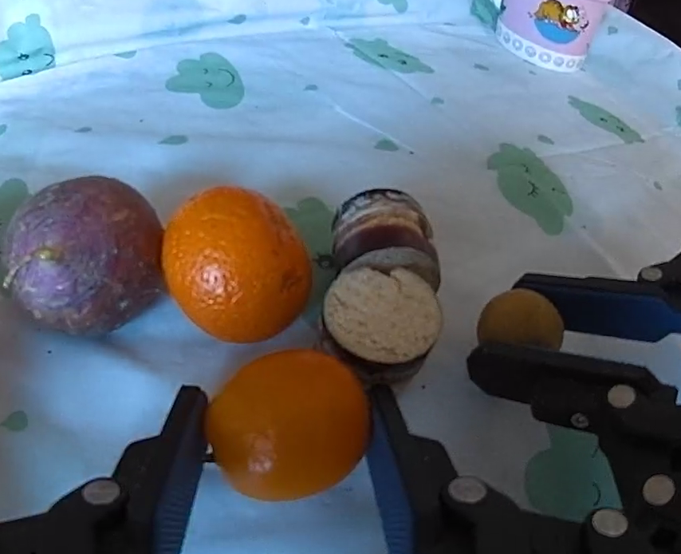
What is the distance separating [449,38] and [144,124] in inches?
10.53

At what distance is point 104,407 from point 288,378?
0.060 metres

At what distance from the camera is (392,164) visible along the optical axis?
22.4 cm

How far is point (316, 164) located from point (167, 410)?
0.130 m

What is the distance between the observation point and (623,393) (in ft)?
0.333

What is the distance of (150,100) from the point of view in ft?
0.782

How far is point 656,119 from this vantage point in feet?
1.115

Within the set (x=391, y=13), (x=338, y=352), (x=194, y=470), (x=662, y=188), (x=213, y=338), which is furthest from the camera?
(x=391, y=13)

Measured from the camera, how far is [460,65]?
328mm

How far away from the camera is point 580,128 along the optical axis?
297mm

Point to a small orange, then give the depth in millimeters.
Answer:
(289, 422), 100 millimeters

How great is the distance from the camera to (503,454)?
0.136 metres

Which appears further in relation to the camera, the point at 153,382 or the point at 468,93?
the point at 468,93

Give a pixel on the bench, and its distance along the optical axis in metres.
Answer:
[299, 104], 0.250 metres

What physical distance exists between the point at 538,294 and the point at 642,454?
0.064m

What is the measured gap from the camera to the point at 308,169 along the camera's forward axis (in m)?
0.212

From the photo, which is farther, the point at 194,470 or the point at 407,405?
the point at 407,405

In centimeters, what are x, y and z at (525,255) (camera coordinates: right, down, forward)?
(7.8, -0.9, 19.6)

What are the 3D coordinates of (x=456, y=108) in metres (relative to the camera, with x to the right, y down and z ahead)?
(0.071, -0.100, 0.273)
